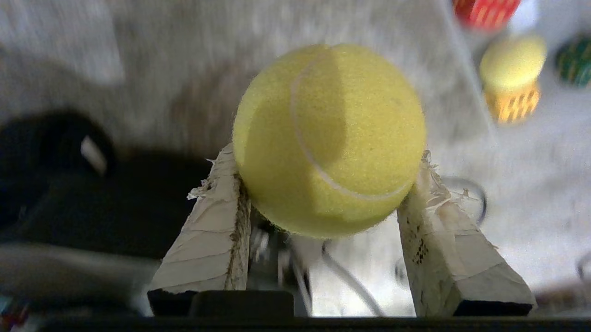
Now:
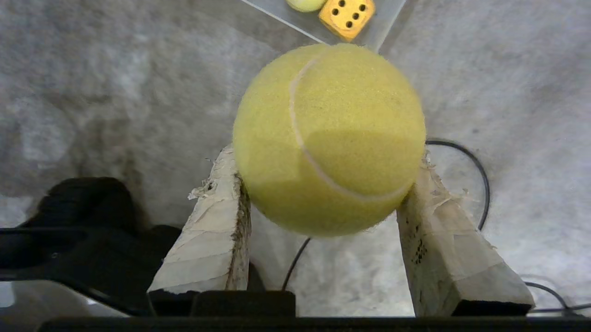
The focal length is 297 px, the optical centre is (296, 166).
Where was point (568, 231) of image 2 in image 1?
[558, 170]
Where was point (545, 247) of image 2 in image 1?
[534, 181]
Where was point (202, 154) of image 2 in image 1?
[234, 73]
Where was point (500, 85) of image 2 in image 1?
[574, 27]
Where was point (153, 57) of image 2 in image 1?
out of view
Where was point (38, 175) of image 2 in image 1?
[18, 82]
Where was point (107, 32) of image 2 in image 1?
out of view
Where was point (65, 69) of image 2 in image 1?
out of view
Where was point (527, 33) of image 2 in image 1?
out of view
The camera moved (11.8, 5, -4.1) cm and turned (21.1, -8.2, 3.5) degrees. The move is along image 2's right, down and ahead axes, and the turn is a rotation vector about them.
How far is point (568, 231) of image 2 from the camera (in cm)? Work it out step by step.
Match in image 1: (558, 170)
Lens distortion: small
Without the rotation = (558, 170) rotated by (-21.1, 8.2, -3.5) degrees = (673, 273)
Disparity in x = 673 - 568 = 105 px
Pixels from centre = 673 - 296 = 377 px
Depth = (focal length * move right - pixels from centre * move ahead) / disparity = (297 * 11.8 - 377 * (-4.1)) / 105 = (3504.6 - (-1545.7)) / 105 = 5050.3 / 105 = 48.1 cm
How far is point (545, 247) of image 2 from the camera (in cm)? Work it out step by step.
Match in image 1: (534, 181)
Lens distortion: small
Without the rotation = (534, 181) rotated by (-21.1, 8.2, -3.5) degrees = (646, 289)
Disparity in x = 646 - 545 = 101 px
Pixels from centre = 646 - 296 = 350 px
Depth = (focal length * move right - pixels from centre * move ahead) / disparity = (297 * 11.8 - 350 * (-4.1)) / 101 = (3504.6 - (-1435)) / 101 = 4939.6 / 101 = 48.9 cm
